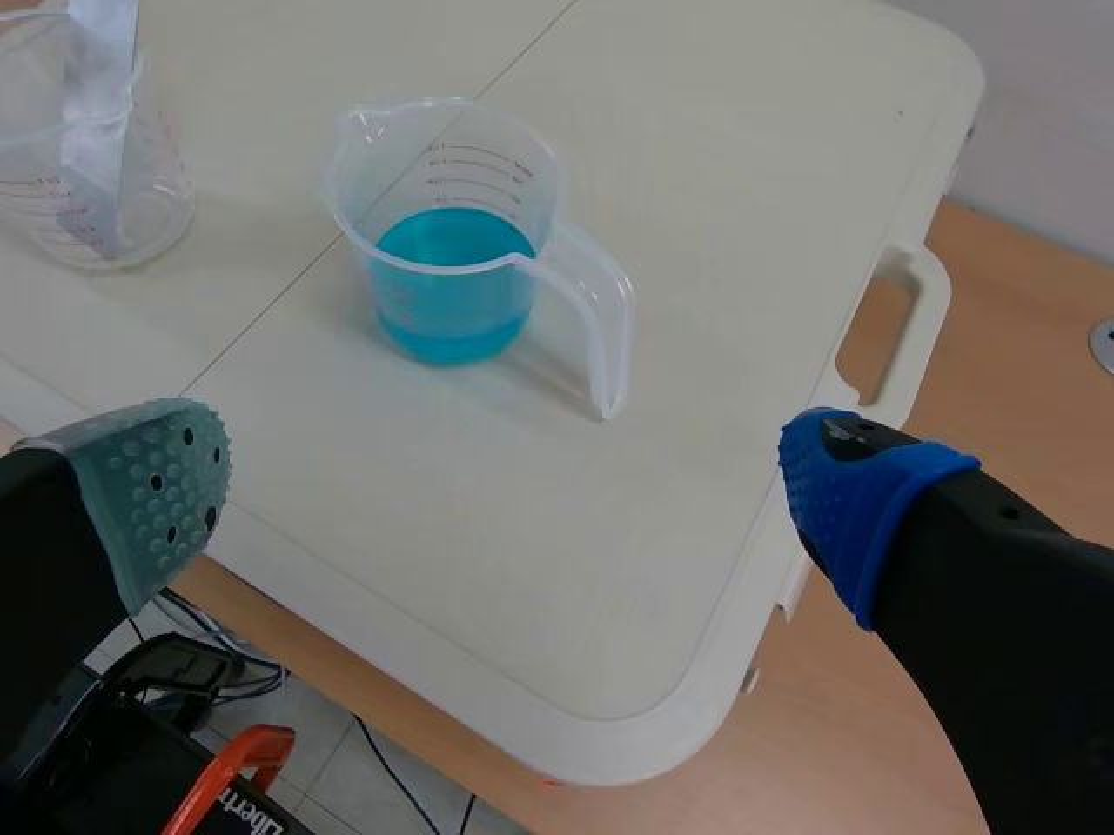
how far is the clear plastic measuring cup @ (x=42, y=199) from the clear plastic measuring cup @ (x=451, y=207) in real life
about 6.8 inches

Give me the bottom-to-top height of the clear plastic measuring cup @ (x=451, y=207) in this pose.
about 3.2 inches

